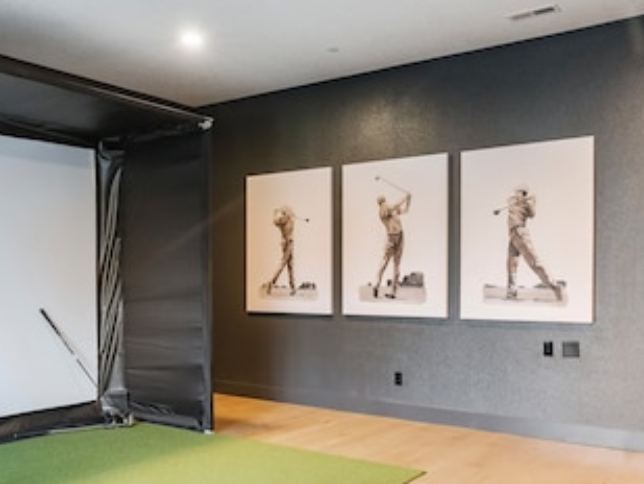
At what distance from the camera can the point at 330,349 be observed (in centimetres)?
607

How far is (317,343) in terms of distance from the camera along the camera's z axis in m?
6.15

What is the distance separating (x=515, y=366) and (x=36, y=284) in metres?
4.05

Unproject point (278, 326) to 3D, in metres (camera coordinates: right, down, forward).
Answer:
(-0.45, 0.87, 6.45)

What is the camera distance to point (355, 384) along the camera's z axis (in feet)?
19.3

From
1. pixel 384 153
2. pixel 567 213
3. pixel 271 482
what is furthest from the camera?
pixel 384 153

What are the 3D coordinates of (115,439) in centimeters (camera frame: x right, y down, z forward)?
(-163, 156, 495)

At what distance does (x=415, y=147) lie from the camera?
5.63 metres

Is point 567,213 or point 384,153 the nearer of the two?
point 567,213

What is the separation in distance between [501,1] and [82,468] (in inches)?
164

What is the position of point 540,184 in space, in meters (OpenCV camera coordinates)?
(1.69, -0.43, 5.01)

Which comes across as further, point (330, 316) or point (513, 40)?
point (330, 316)

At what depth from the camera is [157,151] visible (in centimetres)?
562

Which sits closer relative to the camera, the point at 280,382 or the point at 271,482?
the point at 271,482

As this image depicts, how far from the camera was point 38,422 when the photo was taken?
208 inches

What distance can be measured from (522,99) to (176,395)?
146 inches

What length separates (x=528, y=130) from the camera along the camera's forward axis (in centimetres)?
509

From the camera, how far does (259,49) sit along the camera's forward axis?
5271 mm

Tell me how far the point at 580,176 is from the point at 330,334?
2.62 m

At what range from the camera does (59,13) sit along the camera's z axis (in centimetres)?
447

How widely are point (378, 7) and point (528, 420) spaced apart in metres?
3.25

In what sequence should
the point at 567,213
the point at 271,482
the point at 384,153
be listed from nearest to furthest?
the point at 271,482 → the point at 567,213 → the point at 384,153

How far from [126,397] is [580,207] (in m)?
4.18
